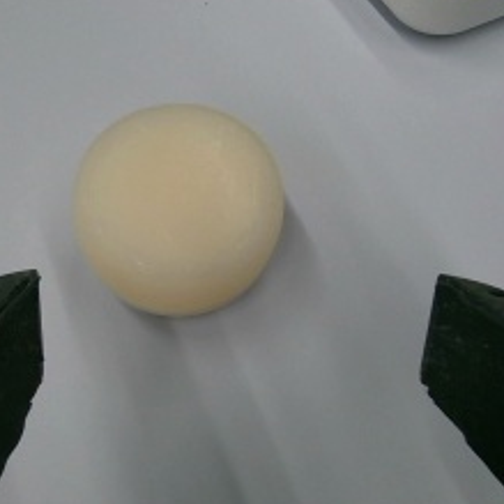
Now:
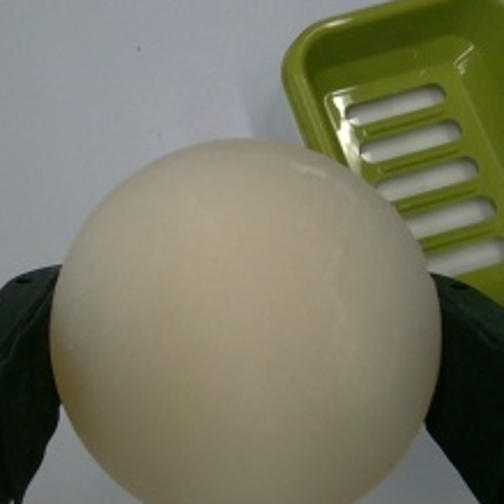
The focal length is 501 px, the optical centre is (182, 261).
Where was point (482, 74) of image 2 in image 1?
out of view
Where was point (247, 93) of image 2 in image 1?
out of view
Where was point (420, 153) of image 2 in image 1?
out of view
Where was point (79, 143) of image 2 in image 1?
out of view
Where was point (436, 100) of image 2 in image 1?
out of view
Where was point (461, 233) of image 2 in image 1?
out of view
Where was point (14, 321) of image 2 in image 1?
on the gripper
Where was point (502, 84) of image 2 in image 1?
out of view
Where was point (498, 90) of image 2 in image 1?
out of view
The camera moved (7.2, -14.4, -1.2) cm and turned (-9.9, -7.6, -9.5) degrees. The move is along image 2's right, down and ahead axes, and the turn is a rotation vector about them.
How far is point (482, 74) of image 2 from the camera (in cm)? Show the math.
Match in image 1: out of view, so can't triangulate
Depth by eye ≈ 19.8 cm
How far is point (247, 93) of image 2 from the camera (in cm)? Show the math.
Match in image 1: out of view, so can't triangulate
Depth by eye ≈ 22.2 cm
